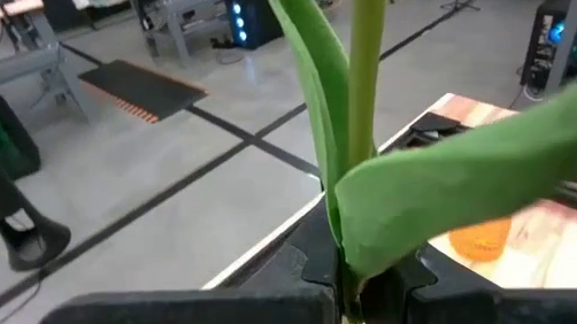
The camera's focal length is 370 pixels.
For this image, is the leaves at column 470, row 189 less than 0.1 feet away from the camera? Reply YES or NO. NO
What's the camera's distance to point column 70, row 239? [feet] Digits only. 5.9
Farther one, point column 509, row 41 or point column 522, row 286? point column 509, row 41
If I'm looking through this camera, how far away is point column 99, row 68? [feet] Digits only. 11.8
